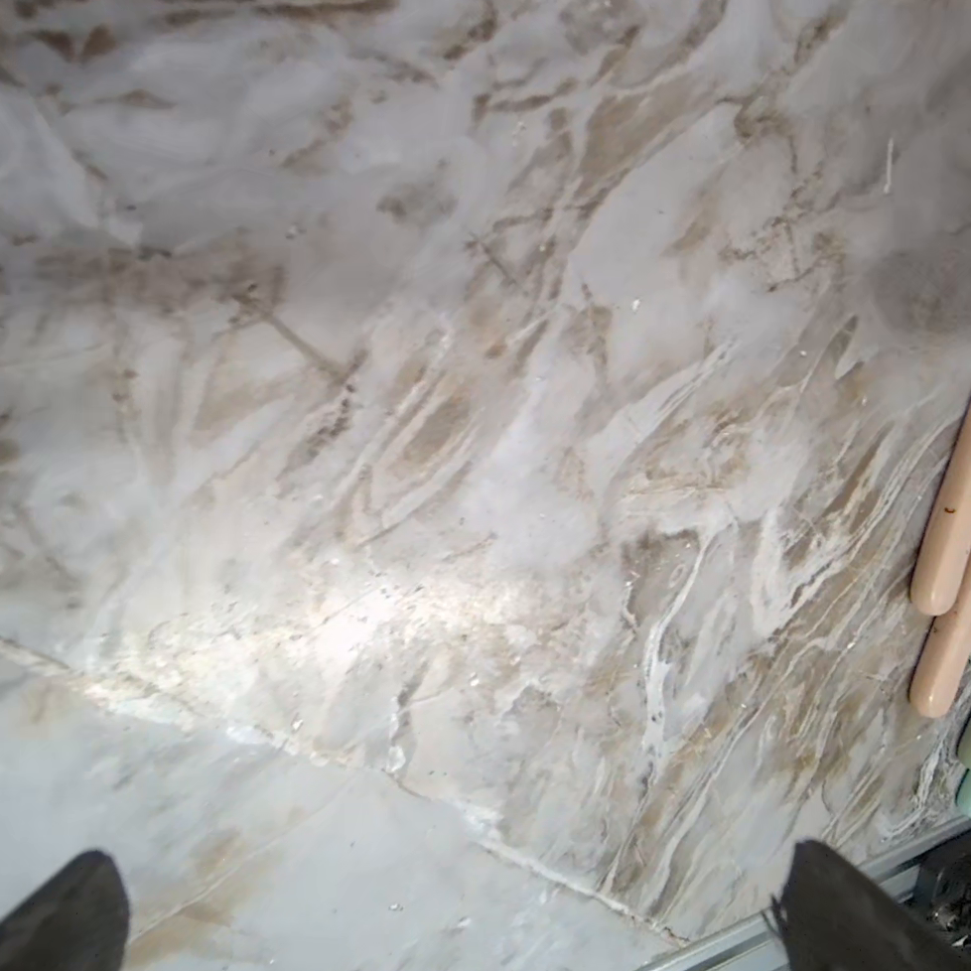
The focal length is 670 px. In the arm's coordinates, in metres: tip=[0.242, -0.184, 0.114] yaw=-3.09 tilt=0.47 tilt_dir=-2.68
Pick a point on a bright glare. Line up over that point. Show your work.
Bright glare: pixel (297, 634)
Spot straight below the gripper: (297, 597)
Gap right in the image ≈ -0.001 m
Gap up in the image ≈ -0.010 m
Image right, in the arm's axes = (cos(yaw), sin(yaw)) = (cos(-3.09), sin(-3.09)) = (-0.999, -0.052)
Image up, in the arm's axes = (-sin(yaw), cos(yaw)) = (0.052, -0.999)
Move = gap right × image right + gap up × image up = -0.001 × (-0.999, -0.052) + (-0.010) × (0.052, -0.999) = (0.000, 0.010) m
Target = tip + move = (0.242, -0.184) + (0.000, 0.010) = (0.242, -0.174) m
Distance to move = √(0.000² + 0.010²) = 0.010 m
Lined up before the move (within 0.02 m)? 0.010 < 0.02, so yes
